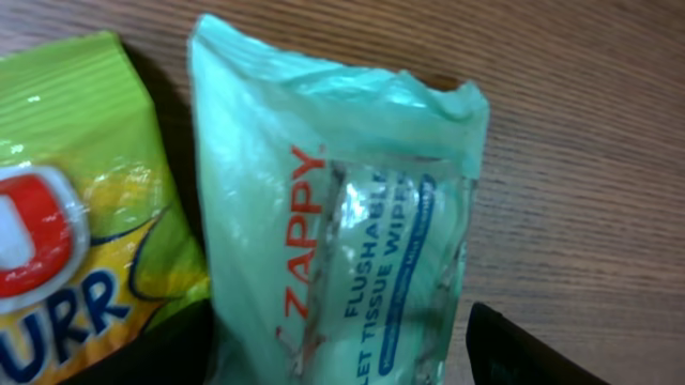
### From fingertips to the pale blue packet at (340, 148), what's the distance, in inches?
2.0 in

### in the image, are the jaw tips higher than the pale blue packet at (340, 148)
no

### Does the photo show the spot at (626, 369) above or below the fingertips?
below

